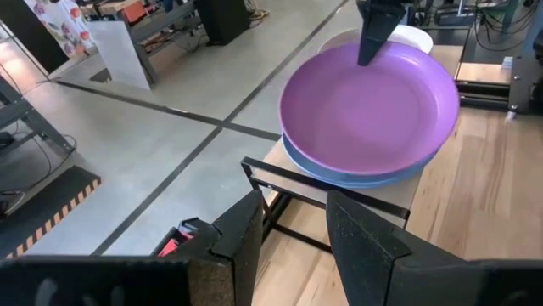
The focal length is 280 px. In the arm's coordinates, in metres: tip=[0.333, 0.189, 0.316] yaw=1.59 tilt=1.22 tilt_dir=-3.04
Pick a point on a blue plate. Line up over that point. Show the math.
Blue plate: at (344, 179)
Spot straight below the gripper: below the image
Error right in the image ≈ 0.034 m
Error up in the image ≈ 0.136 m
Image right, in the arm's axes = (cos(yaw), sin(yaw)) = (cos(1.59), sin(1.59)) = (-0.019, 1.000)
Image up, in the arm's axes = (-sin(yaw), cos(yaw)) = (-1.000, -0.019)
Move = error right × image right + error up × image up = 0.034 × (-0.019, 1.000) + 0.136 × (-1.000, -0.019) = (-0.137, 0.031) m
New position = tip + move = (0.333, 0.189) + (-0.137, 0.031) = (0.196, 0.220) m
Distance to move = √((-0.137)² + 0.031²) = 0.140 m
Lined up before moving (within 0.02 m)? 0.140 ≥ 0.02, so no
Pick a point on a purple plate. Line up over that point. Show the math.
Purple plate: at (368, 116)
Spot straight below the gripper: below the image
Error right in the image ≈ 0.081 m
Error up in the image ≈ 0.217 m
Image right, in the arm's axes = (cos(yaw), sin(yaw)) = (cos(1.59), sin(1.59)) = (-0.019, 1.000)
Image up, in the arm's axes = (-sin(yaw), cos(yaw)) = (-1.000, -0.019)
Move = error right × image right + error up × image up = 0.081 × (-0.019, 1.000) + 0.217 × (-1.000, -0.019) = (-0.219, 0.077) m
New position = tip + move = (0.333, 0.189) + (-0.219, 0.077) = (0.114, 0.266) m
Distance to move = √((-0.219)² + 0.077²) = 0.232 m
Lined up before moving (within 0.02 m)? 0.232 ≥ 0.02, so no
